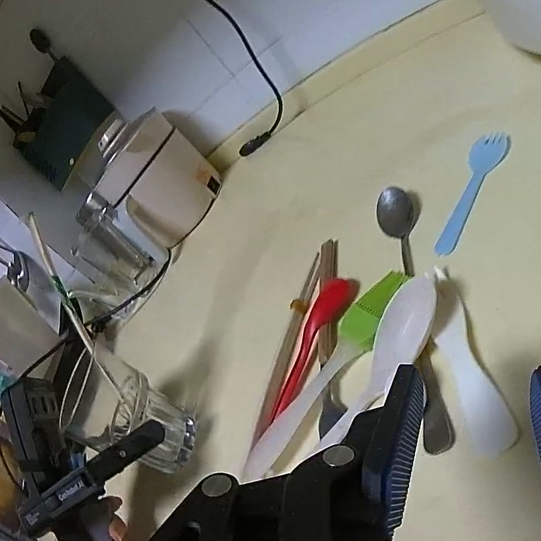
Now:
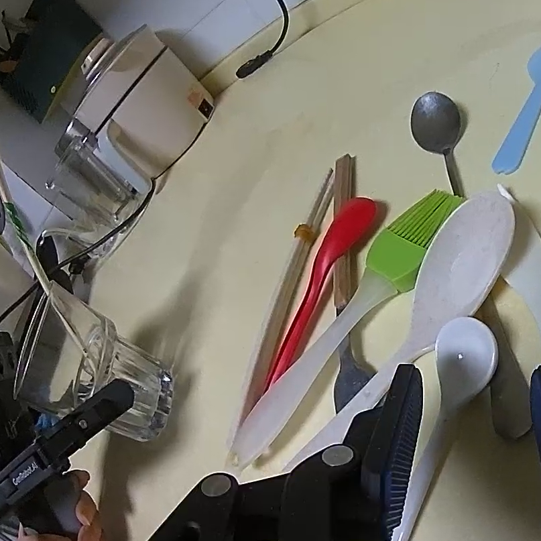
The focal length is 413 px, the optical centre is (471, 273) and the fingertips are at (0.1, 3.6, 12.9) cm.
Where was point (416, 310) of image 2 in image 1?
[375, 364]
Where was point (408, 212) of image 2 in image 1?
[372, 289]
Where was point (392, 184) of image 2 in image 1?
[363, 264]
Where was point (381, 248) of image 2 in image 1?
[351, 318]
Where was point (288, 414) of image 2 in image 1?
[285, 443]
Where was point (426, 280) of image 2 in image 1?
[381, 342]
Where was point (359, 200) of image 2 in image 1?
[338, 279]
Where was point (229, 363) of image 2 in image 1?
[240, 410]
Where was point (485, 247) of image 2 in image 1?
[421, 316]
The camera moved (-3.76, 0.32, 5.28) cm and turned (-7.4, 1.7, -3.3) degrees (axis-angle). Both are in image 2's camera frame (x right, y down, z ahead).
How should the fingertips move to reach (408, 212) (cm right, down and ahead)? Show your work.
Same point in image 1: (372, 289)
Lens distortion: small
With the camera's turn undone = (372, 289) rotated by (7.4, -1.7, 3.3) degrees = (359, 229)
Disparity in x = 359 - 408 = -49 px
Pixels from centre = 359 - 471 = -112 px
Depth = (focal length × move right - pixels from centre × move ahead) / disparity = (413 × (-3.76) - (-112) × 5.28) / (-49) = (-1552.88 - (-591.36)) / (-49) = -961.52 / (-49) = 19.6 cm
Right of the camera = (x - centre x) × depth / focal length = (408 - 471) × 19.6 / 413 = -3.0 cm
Down from the camera = (y - centre y) × depth / focal length = (212 - 273) × 19.6 / 413 = -2.9 cm
Offset = (right, down, depth) - fingertips = (-3.0, -2.9, 19.6) - (0.1, 3.6, 12.9) = (-3.1, -6.5, 6.7) cm
Between the fingers? no
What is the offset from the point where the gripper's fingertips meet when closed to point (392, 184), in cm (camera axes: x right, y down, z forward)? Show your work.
Same point in image 1: (363, 264)
Lens distortion: small
With the camera's turn undone = (363, 264) rotated by (7.4, -1.7, 3.3) degrees = (351, 203)
Disparity in x = 351 - 392 = -41 px
Pixels from centre = 351 - 471 = -120 px
Depth = (focal length × move right - pixels from centre × move ahead) / disparity = (413 × (-3.76) - (-120) × 5.28) / (-41) = (-1552.88 - (-633.6)) / (-41) = -919.28 / (-41) = 22.4 cm
Right of the camera ≈ -4.4 cm
Down from the camera ≈ -5.0 cm
Offset = (right, down, depth) - fingertips = (-4.4, -5.0, 22.4) - (0.1, 3.6, 12.9) = (-4.5, -8.6, 9.5) cm
Between the fingers? no
